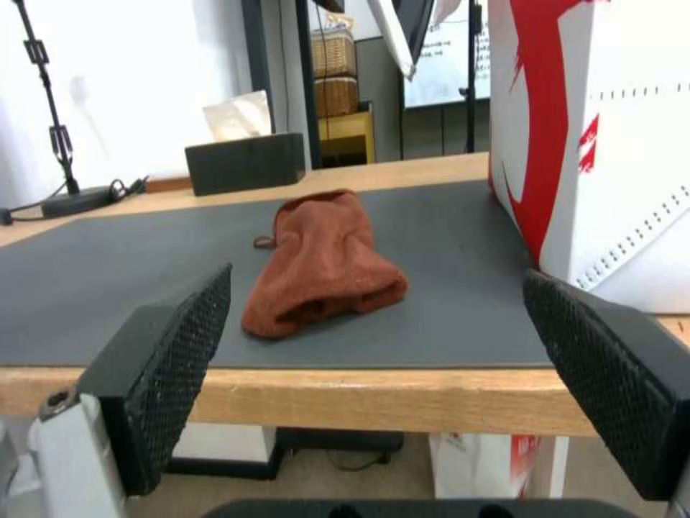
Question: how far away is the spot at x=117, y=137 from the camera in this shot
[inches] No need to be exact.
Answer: approximately 38 inches

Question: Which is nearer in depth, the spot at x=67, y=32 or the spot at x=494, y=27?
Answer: the spot at x=494, y=27

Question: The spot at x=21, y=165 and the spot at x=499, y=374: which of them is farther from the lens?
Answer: the spot at x=21, y=165

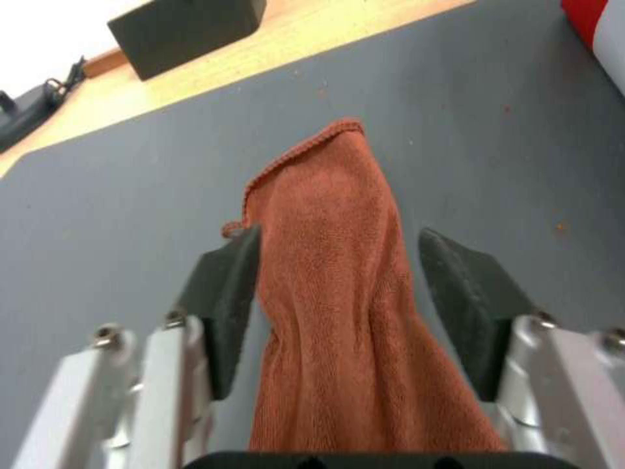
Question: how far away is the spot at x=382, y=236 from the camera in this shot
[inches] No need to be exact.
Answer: approximately 7 inches

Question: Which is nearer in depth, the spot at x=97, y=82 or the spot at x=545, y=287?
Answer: the spot at x=545, y=287

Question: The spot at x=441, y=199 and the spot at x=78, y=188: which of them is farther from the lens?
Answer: the spot at x=78, y=188

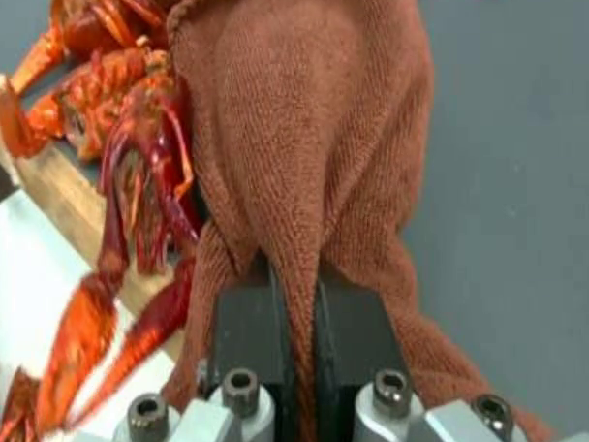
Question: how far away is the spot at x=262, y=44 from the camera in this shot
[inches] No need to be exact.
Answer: approximately 6 inches

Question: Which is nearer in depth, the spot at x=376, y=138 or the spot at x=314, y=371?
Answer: the spot at x=314, y=371

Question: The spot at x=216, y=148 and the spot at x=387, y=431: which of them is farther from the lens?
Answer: the spot at x=216, y=148

